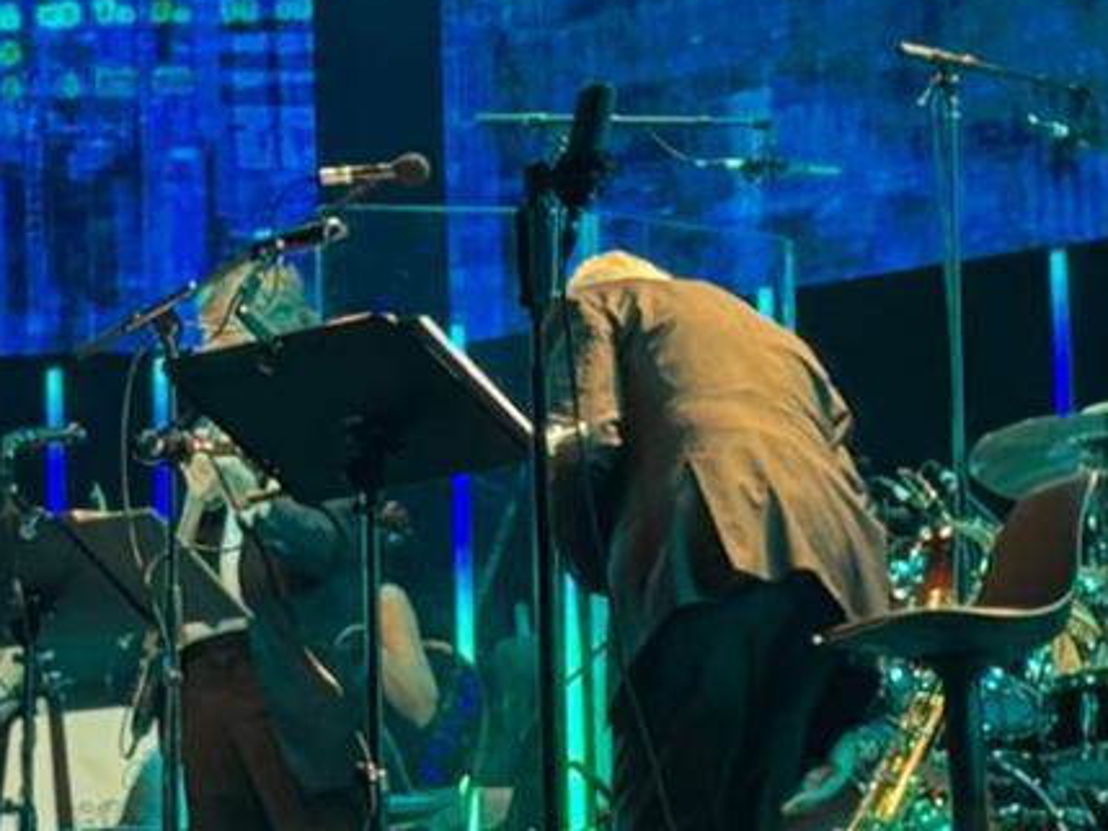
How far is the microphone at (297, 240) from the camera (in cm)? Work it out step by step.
Edges: (252, 257), (345, 221)
Real size parallel to the image plane ≈ 17.1 cm
Apparent size = √((345 - 252)² + (257 - 221)²) = 100 px
Focal length ≈ 8360 px
Distance from the camera = focal length × real size / apparent size = 8360 × 17.1 / 100 = 1429.6 cm
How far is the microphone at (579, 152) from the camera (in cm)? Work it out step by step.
Edges: (612, 93), (557, 208)
Real size parallel to the image plane ≈ 19.2 cm
Apparent size = √((612 - 557)² + (208 - 93)²) = 127 px
Distance from the camera = focal length × real size / apparent size = 8360 × 19.2 / 127 = 1263.9 cm
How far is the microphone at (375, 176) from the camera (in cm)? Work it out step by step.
Edges: (317, 185), (433, 169)
Real size parallel to the image plane ≈ 19.3 cm
Apparent size = √((433 - 317)² + (185 - 169)²) = 117 px
Distance from the camera = focal length × real size / apparent size = 8360 × 19.3 / 117 = 1379.0 cm
